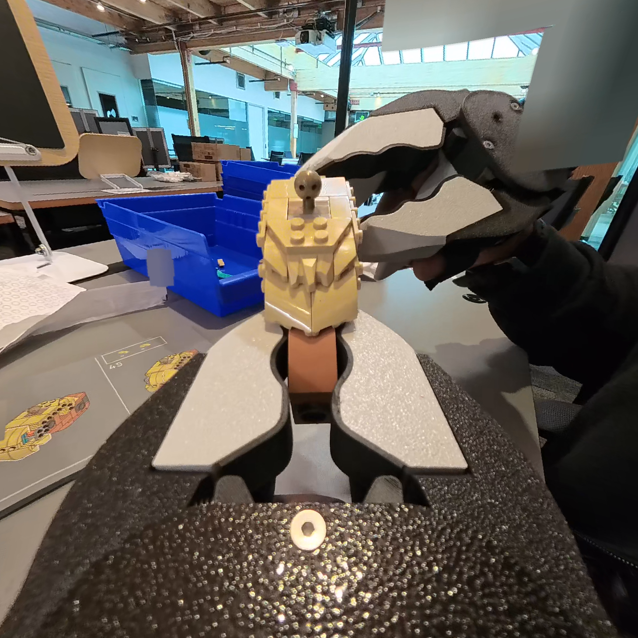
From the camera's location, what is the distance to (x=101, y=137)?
1.546m

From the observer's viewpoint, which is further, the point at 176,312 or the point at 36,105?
the point at 36,105

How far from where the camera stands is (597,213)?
2620 millimetres

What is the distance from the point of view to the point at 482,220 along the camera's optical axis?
0.495 ft

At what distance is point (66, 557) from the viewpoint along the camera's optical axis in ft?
0.153

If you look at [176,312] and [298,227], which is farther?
[176,312]

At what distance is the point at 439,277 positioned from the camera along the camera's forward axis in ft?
0.595

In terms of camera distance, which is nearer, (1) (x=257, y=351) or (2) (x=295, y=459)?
(1) (x=257, y=351)

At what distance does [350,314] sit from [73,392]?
254 millimetres

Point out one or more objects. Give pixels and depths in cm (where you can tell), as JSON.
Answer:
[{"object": "blue bin", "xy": [188, 241], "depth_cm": 32.6}, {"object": "brown block", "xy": [313, 368], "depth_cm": 9.8}, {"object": "printed instruction sheet", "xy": [54, 414], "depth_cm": 21.3}, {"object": "monitor stand", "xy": [35, 219]}, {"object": "tan brick model", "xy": [309, 265], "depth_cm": 9.9}]

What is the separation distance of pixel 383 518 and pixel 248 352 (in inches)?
2.34

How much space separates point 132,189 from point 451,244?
2036 mm

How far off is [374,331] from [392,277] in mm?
447

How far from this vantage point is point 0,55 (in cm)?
39.7

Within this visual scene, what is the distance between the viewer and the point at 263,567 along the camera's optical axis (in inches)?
1.70

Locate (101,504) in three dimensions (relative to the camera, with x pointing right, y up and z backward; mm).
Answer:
(-41, -35, -54)

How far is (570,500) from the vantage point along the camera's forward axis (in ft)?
0.615

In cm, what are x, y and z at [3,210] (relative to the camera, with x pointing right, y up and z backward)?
(-140.9, 48.3, -130.8)
